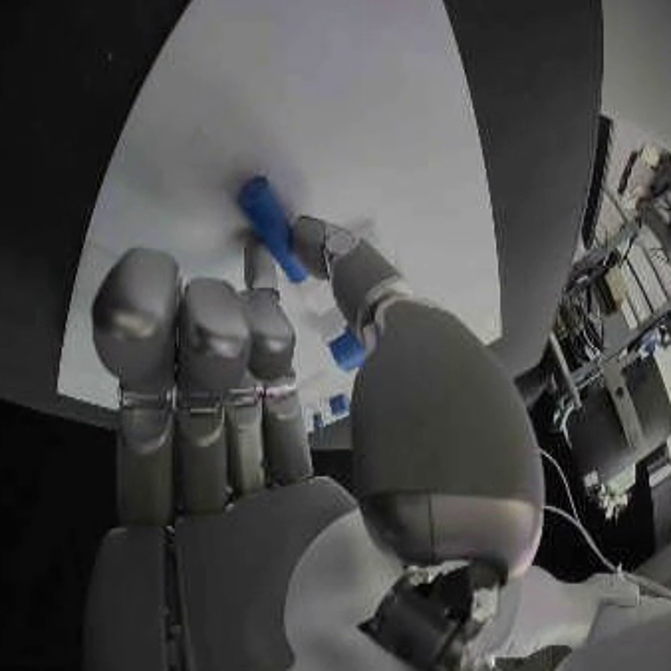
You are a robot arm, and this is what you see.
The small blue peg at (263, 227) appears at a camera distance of 0.11 m.
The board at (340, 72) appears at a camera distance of 0.08 m.
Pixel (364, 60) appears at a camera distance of 0.08 m.
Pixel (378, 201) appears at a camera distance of 0.13 m.
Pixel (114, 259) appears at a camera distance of 0.11 m.
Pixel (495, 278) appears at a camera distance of 0.21 m.
